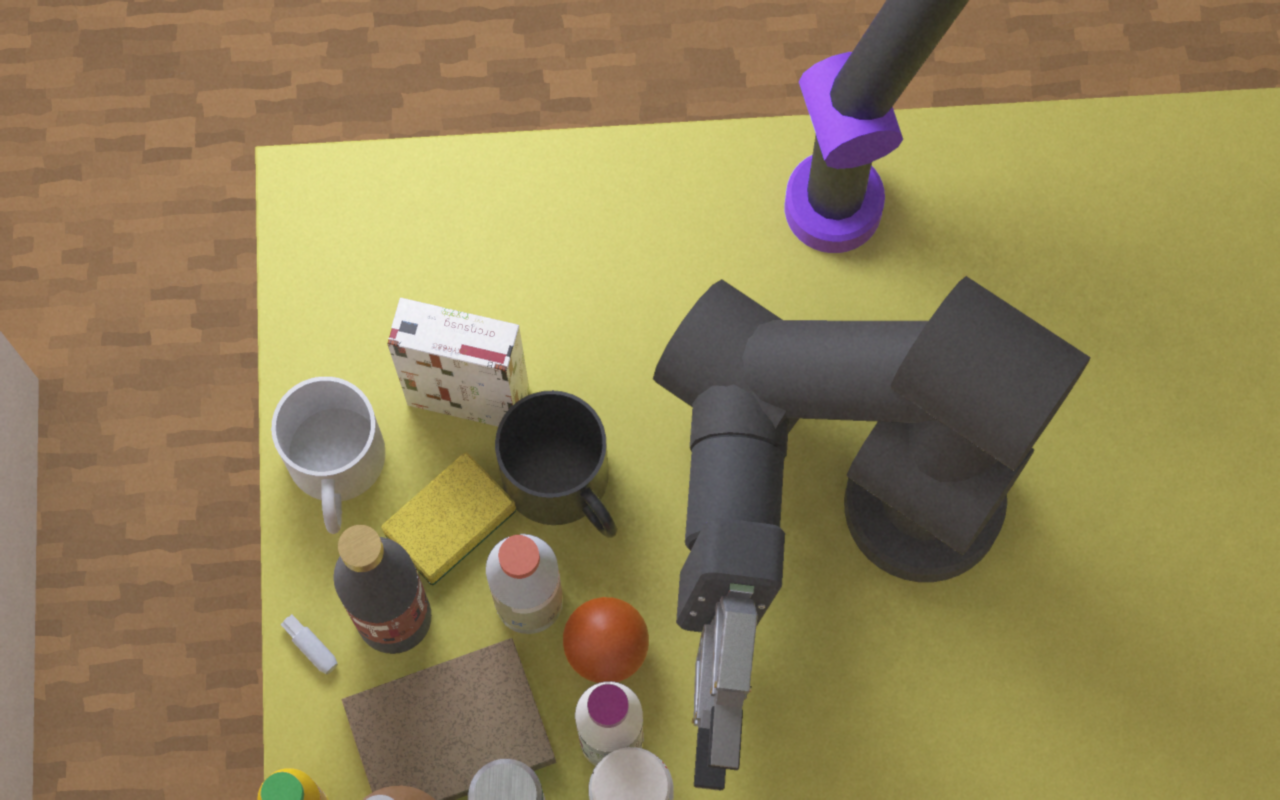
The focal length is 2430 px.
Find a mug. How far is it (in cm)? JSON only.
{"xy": [329, 442], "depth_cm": 195.7}
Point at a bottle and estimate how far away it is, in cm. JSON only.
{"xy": [525, 583], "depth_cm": 179.4}
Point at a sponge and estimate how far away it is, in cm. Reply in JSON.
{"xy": [449, 518], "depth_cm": 191.5}
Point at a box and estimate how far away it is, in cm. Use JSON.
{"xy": [457, 362], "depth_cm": 182.2}
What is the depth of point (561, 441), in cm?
195.5
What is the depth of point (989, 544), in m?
1.898
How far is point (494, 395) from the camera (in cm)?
188.1
